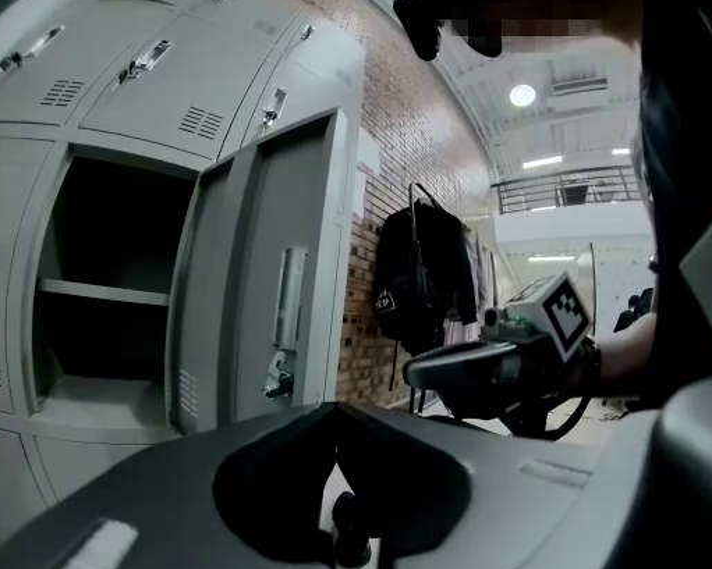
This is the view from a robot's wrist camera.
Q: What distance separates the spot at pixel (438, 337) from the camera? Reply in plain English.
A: The spot at pixel (438, 337) is at a depth of 81.4 centimetres.
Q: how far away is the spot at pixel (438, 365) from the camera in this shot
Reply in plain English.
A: In this image, the depth of the spot at pixel (438, 365) is roughly 17.9 centimetres.
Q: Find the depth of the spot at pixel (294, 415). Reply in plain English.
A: The estimated depth of the spot at pixel (294, 415) from the camera is 7.5 centimetres.
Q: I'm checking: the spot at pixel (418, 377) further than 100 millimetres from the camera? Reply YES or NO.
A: YES
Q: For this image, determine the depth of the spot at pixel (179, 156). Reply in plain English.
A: From where the picture was taken, the spot at pixel (179, 156) is about 24.8 centimetres away.
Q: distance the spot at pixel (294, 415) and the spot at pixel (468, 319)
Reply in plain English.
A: Going straight from the spot at pixel (294, 415) to the spot at pixel (468, 319) covers 97.5 centimetres.
